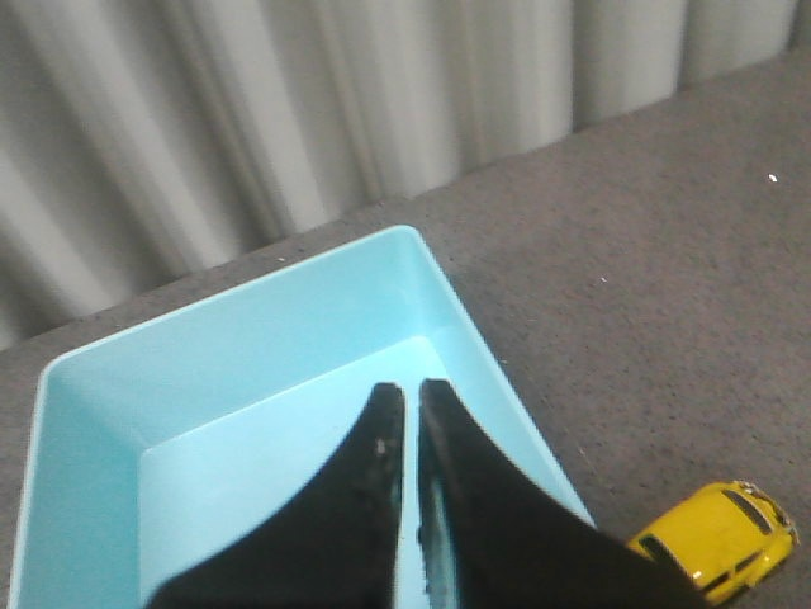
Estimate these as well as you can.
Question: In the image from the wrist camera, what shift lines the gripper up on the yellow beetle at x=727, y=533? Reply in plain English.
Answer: Needs 6.2 inches right and 5.8 inches down to point at the yellow beetle at x=727, y=533.

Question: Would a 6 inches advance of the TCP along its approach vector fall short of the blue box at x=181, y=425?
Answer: Yes

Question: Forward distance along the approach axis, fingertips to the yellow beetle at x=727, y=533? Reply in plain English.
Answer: 5.6 inches along the approach axis.

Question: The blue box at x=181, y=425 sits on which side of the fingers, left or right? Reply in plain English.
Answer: For the blue box at x=181, y=425, it's left.

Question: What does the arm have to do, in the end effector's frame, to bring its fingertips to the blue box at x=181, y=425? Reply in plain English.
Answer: The hand-frame displacement from the fingertips to the blue box at x=181, y=425 is 6.0 inches left, 6.9 inches down and 10.9 inches forward.

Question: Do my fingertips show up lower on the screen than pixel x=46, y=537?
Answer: No.

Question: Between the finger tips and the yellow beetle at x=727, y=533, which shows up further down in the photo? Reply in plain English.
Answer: The yellow beetle at x=727, y=533 is further down in the photo.

